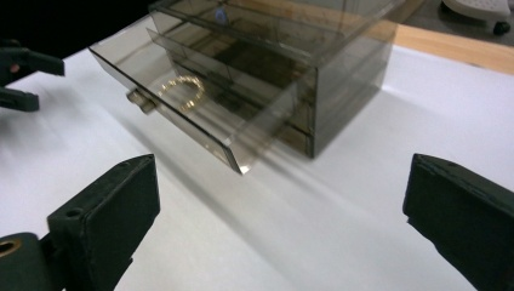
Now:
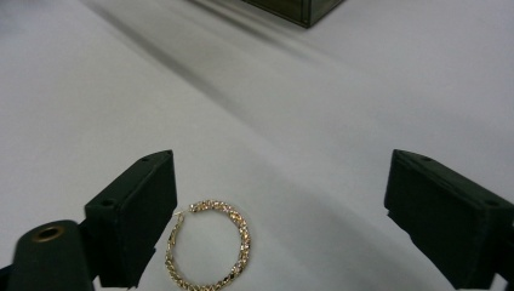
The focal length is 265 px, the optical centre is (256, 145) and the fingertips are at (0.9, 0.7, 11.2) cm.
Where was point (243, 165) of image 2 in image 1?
out of view
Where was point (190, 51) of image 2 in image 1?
[213, 178]
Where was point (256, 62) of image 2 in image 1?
[270, 193]
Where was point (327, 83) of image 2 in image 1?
[331, 217]
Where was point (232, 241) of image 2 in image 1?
out of view
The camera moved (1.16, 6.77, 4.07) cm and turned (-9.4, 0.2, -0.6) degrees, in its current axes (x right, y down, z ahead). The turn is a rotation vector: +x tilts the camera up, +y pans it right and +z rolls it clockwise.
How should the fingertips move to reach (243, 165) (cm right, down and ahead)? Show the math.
Same point in image 1: out of view, so can't triangulate
Depth ≈ 15.6 cm
Right of the camera = (x - centre x) · depth / focal length = (243 - 256) · 15.6 / 265 = -0.8 cm
Down from the camera = (y - centre y) · depth / focal length = (165 - 145) · 15.6 / 265 = 1.2 cm
From the fingertips = (right, down, depth) - fingertips = (-0.8, 1.2, 15.6) - (0.9, 0.7, 11.2) = (-1.7, 0.5, 4.4) cm
Would closing now pinch that exact spot? no
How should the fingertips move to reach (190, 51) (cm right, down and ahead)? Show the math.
Same point in image 1: (213, 178)
Lens distortion: small
Without the rotation = (213, 178) rotated by (9.4, -0.2, 0.6) degrees = (212, 134)
Parallax in y = 134 - 51 = 83 px
Pixels from centre = 134 - 145 = -11 px
Depth = (focal length · move down - pixels from centre · move ahead) / parallax = (265 · 6.77 - (-11) · 4.07) / 83 = (1794.05 - (-44.77)) / 83 = 1838.82 / 83 = 22.2 cm
Right of the camera = (x - centre x) · depth / focal length = (190 - 256) · 22.2 / 265 = -5.5 cm
Down from the camera = (y - centre y) · depth / focal length = (51 - 145) · 22.2 / 265 = -7.9 cm
From the fingertips = (right, down, depth) - fingertips = (-5.5, -7.9, 22.2) - (0.9, 0.7, 11.2) = (-6.4, -8.6, 11.0) cm
Would closing now pinch that exact spot? no
